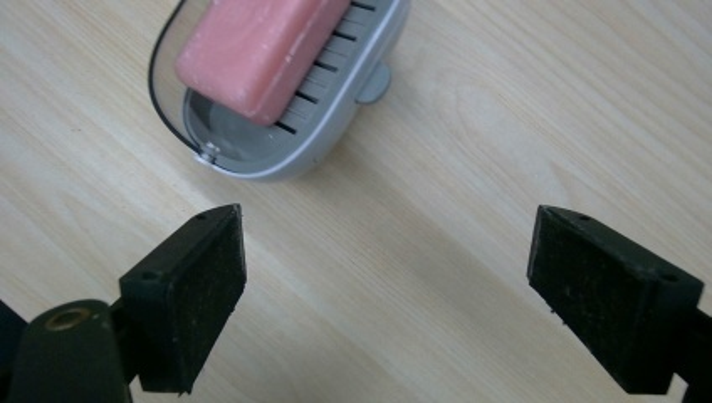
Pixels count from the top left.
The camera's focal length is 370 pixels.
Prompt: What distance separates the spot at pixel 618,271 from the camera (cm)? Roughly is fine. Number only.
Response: 7

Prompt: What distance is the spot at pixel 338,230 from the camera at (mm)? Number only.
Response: 206

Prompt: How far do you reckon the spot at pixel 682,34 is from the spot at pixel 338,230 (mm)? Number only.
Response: 232

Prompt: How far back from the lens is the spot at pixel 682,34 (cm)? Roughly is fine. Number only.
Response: 21

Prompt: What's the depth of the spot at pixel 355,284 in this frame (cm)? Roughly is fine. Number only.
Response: 21

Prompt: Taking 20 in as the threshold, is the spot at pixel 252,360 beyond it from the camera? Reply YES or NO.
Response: NO

